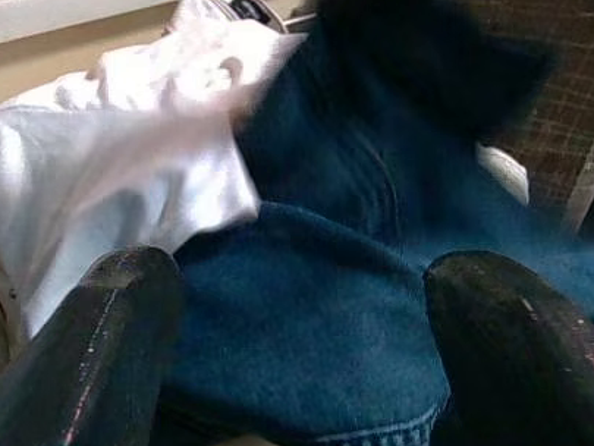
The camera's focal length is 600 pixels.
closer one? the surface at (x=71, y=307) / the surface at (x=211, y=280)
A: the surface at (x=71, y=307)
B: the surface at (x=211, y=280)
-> A
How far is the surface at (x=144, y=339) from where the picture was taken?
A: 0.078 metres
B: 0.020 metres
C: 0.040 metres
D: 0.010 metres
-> A
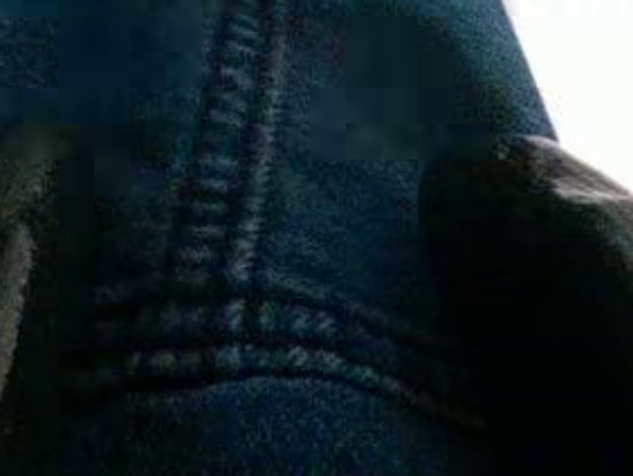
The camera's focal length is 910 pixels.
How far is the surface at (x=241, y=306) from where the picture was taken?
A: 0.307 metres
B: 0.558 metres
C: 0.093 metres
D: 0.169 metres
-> C
